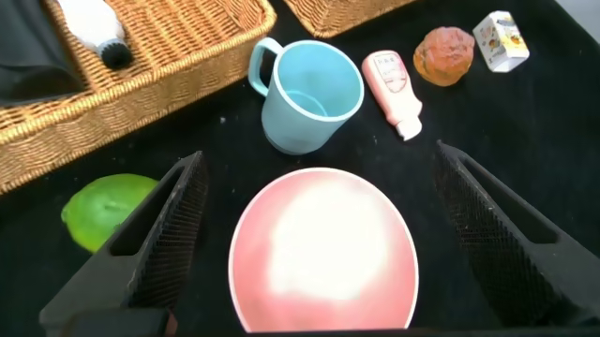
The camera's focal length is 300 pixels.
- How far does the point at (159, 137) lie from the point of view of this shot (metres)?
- 0.295 metres.
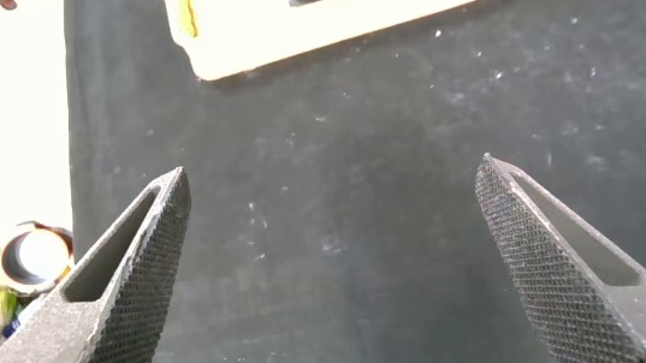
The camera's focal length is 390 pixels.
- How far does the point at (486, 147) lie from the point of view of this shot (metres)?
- 0.438 metres.
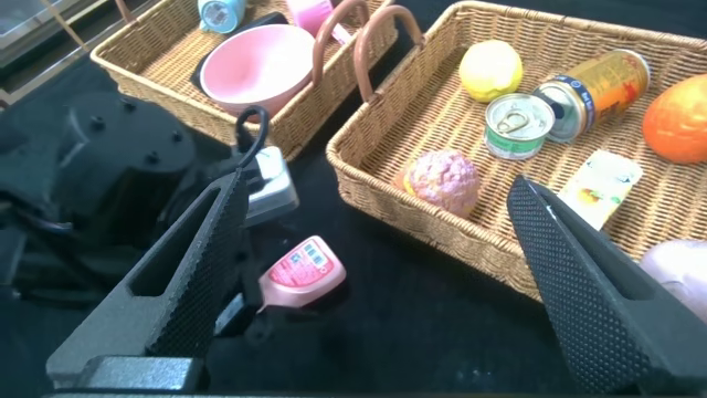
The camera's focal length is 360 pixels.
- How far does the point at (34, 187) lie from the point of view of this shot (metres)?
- 0.181 metres.
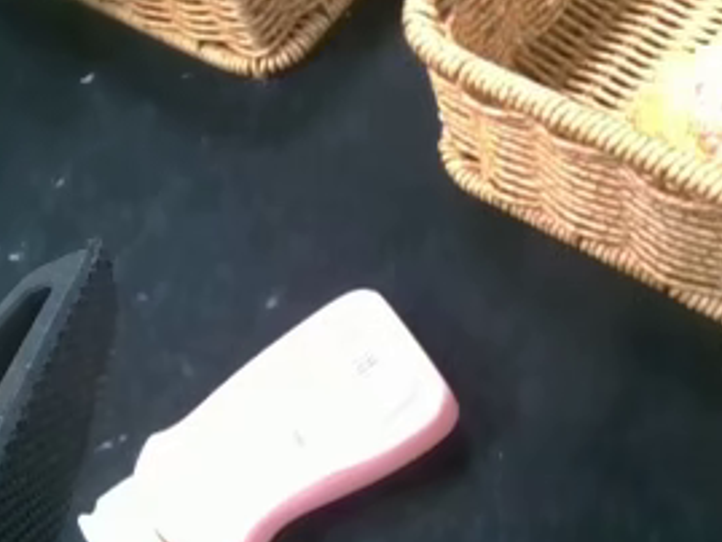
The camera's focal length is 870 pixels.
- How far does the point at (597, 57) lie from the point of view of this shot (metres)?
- 0.320 metres.
